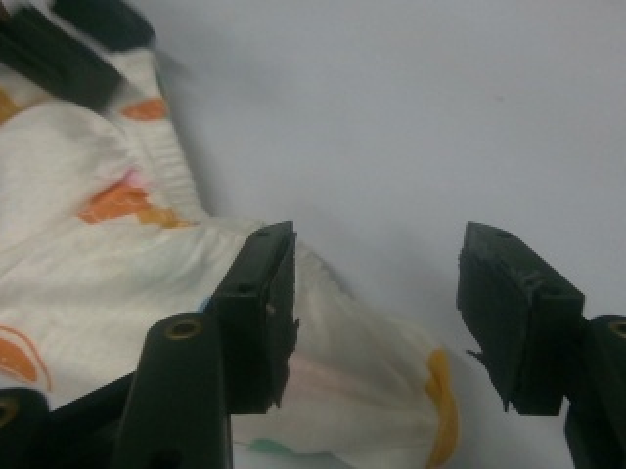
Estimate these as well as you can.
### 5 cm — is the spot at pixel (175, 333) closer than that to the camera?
no

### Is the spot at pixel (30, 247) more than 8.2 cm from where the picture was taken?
yes

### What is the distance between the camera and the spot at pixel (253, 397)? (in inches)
3.0

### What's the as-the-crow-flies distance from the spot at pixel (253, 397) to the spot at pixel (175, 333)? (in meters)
0.018

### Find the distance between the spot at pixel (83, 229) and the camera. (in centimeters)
12.8

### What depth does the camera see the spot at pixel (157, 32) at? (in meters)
0.251

